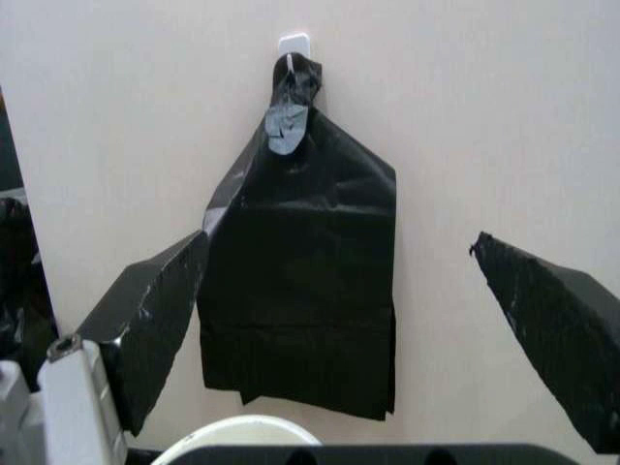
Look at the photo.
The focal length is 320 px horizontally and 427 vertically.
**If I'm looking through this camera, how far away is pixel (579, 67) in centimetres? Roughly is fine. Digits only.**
41

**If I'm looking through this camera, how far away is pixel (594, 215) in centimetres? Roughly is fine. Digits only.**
43

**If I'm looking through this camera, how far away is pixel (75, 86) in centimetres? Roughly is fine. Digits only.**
58

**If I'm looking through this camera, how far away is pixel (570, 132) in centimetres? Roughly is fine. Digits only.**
42

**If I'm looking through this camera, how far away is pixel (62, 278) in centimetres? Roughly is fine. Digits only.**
67

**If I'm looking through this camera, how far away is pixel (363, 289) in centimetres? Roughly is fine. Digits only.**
44

